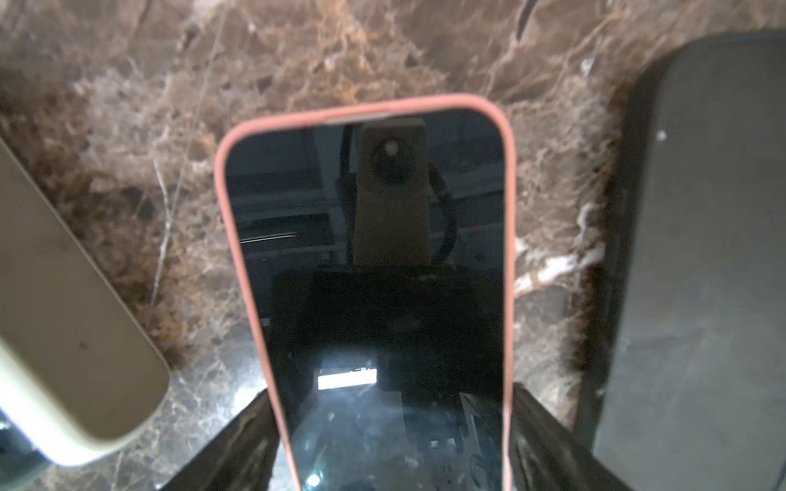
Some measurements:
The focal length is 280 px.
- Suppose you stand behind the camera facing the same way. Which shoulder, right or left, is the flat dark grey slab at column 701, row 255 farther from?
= left
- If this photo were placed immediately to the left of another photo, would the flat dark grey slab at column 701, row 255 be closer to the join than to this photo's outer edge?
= yes
